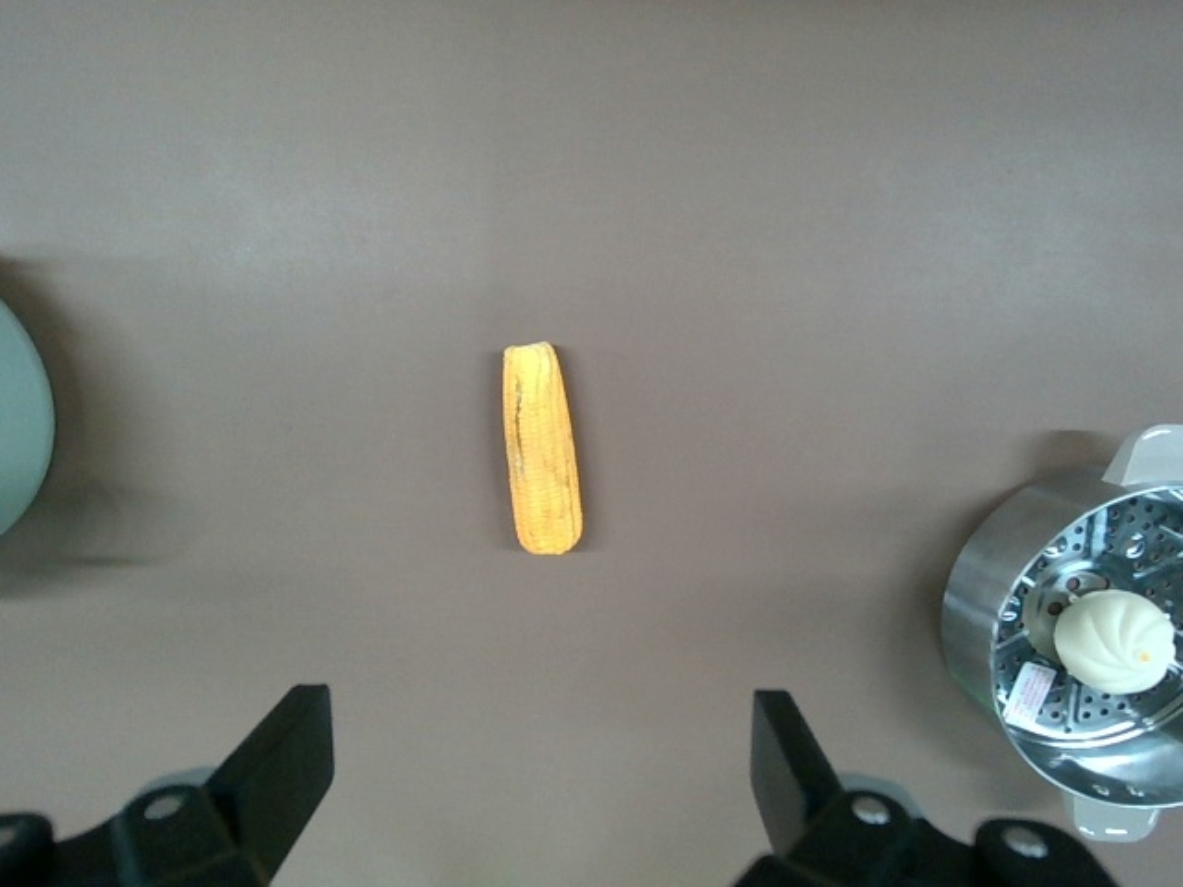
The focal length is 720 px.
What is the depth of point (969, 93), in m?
0.51
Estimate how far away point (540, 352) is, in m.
0.51
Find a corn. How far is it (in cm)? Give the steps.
Location: (540, 444)
Edge pixels: (527, 346), (552, 553)
Apparent size = √((552 − 527)² + (553 − 346)²) = 209 px
Real size ≈ 15.1 cm
Distance from the camera = focal length × real size ÷ apparent size = 720 × 15.1 ÷ 209 = 52.0 cm
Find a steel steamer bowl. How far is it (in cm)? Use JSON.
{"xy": [1095, 540], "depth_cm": 54.7}
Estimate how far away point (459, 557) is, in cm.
56.6
